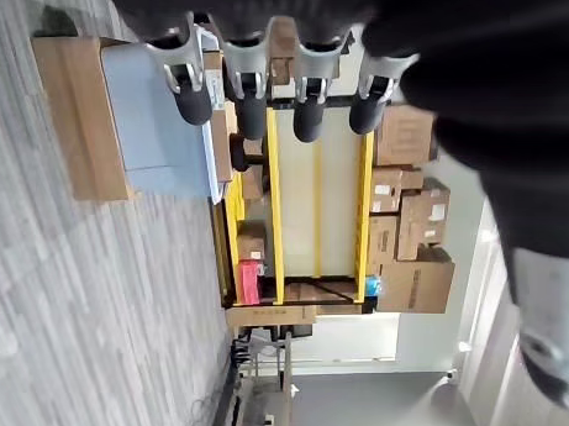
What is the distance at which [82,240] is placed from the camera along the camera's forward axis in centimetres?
120.0

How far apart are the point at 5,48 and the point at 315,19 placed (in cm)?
111.7

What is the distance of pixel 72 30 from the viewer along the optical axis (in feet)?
3.942

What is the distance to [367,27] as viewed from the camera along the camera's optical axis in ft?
0.275

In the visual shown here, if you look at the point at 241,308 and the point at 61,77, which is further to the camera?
the point at 241,308

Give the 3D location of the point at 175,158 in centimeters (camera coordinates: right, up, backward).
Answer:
(-32.7, 16.2, -115.7)

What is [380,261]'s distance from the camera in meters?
3.010

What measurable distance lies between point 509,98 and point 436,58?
16mm

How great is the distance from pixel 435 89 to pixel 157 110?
114.0cm

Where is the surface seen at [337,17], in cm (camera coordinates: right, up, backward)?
(1.1, 4.1, -8.5)

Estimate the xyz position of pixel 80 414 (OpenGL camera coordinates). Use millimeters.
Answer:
(-629, -622, -1143)

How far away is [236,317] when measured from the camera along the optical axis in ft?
10.546

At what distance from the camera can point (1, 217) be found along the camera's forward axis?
2.894ft

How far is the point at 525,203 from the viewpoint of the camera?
84mm

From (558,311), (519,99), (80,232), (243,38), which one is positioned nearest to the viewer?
(519,99)

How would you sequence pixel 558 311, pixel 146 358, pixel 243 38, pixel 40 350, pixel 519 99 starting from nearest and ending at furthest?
pixel 519 99 < pixel 558 311 < pixel 243 38 < pixel 40 350 < pixel 146 358

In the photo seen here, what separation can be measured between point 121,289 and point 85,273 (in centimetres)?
25.1

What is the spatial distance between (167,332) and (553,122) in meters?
2.007

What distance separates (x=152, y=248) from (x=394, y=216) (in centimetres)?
180.1

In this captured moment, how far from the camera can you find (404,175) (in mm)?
2714

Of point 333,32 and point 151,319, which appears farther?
point 151,319

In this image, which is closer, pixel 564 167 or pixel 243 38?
pixel 564 167

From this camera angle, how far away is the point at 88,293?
3.990 feet
